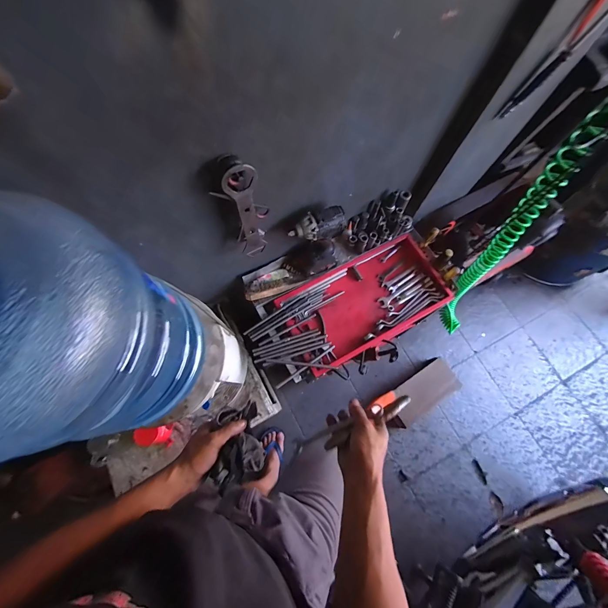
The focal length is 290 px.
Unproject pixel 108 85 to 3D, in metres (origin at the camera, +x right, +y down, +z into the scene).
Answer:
(-0.220, -0.246, 0.328)

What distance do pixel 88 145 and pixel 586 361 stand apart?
1.94 meters

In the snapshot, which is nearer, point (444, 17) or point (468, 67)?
point (444, 17)

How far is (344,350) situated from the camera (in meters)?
0.86

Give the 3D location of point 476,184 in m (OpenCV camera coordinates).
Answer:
(0.563, -0.392, 0.952)

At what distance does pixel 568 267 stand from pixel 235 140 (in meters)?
1.59

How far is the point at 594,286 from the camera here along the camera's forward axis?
1.46 m

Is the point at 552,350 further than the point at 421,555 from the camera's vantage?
Yes

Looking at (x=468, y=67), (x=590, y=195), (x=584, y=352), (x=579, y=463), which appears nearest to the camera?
(x=468, y=67)

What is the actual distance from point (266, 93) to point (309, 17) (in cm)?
9.4

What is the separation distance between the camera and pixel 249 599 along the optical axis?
0.836 ft

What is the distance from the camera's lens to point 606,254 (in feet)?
3.93

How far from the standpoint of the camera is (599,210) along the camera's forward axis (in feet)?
3.56

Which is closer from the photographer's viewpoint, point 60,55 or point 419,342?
point 60,55

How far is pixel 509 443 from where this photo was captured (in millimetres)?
1244

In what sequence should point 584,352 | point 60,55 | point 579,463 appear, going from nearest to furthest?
point 60,55
point 579,463
point 584,352

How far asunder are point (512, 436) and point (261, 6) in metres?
1.60

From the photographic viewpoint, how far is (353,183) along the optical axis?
0.71 m

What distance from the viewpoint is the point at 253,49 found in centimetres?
34.5

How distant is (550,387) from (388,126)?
140.1 cm

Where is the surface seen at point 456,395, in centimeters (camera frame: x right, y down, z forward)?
(67.1, 40.2, 127.7)

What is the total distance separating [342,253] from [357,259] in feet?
0.17

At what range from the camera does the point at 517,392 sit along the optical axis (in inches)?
51.52
